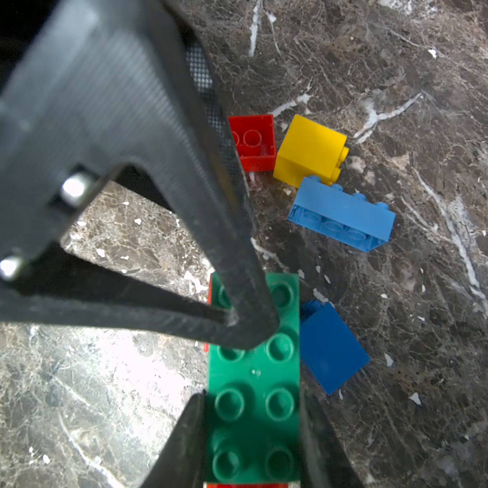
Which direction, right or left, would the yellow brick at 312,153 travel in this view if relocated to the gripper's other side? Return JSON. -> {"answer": "left"}
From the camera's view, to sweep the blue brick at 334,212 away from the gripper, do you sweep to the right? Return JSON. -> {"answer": "yes"}
